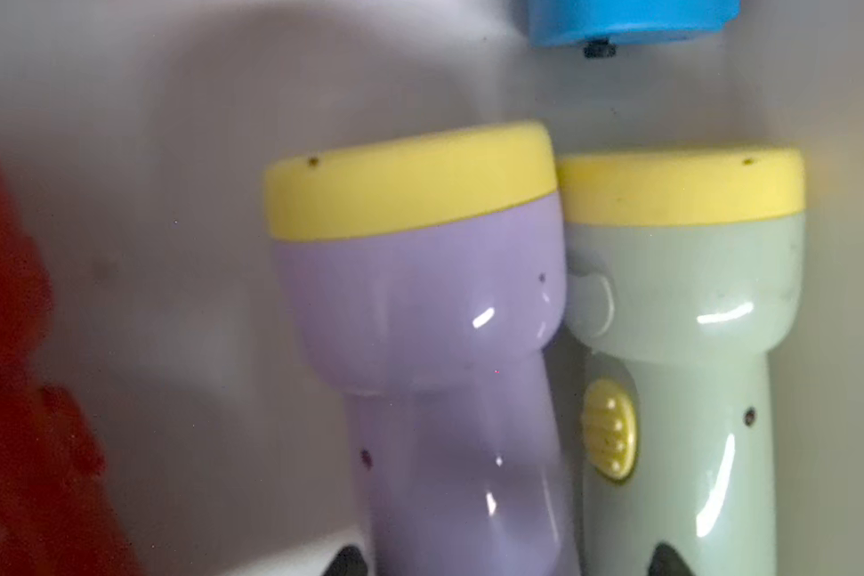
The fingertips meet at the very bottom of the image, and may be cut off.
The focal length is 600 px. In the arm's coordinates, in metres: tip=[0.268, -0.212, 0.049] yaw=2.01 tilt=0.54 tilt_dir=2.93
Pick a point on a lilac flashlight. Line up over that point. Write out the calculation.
Lilac flashlight: pixel (456, 431)
Going straight down, the gripper lands at: (503, 570)
Error right in the picture ≈ -0.008 m
Error up in the picture ≈ 0.023 m
Picture right, in the arm's axes = (cos(yaw), sin(yaw)) = (cos(2.01), sin(2.01)) = (-0.425, 0.905)
Picture up, in the arm's axes = (-sin(yaw), cos(yaw)) = (-0.905, -0.425)
Move = error right × picture right + error up × picture up = -0.008 × (-0.425, 0.905) + 0.023 × (-0.905, -0.425) = (-0.017, -0.017) m
New position = tip + move = (0.268, -0.212) + (-0.017, -0.017) = (0.251, -0.229) m
Length of the move = √((-0.017)² + (-0.017)²) = 0.024 m
Lined up before moving (within 0.02 m)? 0.024 ≥ 0.02, so no
